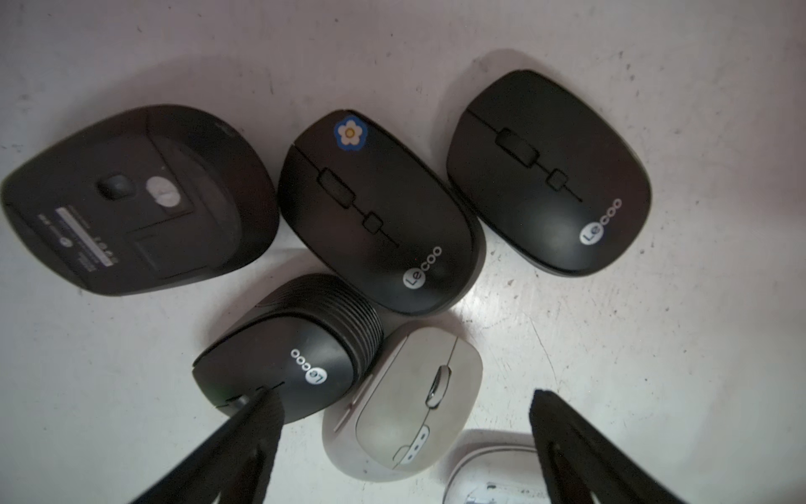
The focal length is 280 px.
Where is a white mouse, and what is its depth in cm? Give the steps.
Location: (390, 429)
Endpoints: (347, 474), (464, 341)
Size in the image = √((464 - 347)² + (474 - 341)²) = 177 px
Real size ≈ 8.6 cm
Distance from the camera = focal length × real size / size in the image = 280 × 8.6 / 177 = 13.6 cm
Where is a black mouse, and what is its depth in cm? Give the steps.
Location: (550, 175)
Endpoints: (469, 104), (628, 245)
Size in the image = √((628 - 469)² + (245 - 104)²) = 213 px
Real size ≈ 8.7 cm
Distance from the camera = focal length × real size / size in the image = 280 × 8.7 / 213 = 11.4 cm
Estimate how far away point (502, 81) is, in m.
0.113
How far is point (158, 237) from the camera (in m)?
0.102
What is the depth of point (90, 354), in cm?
14.7
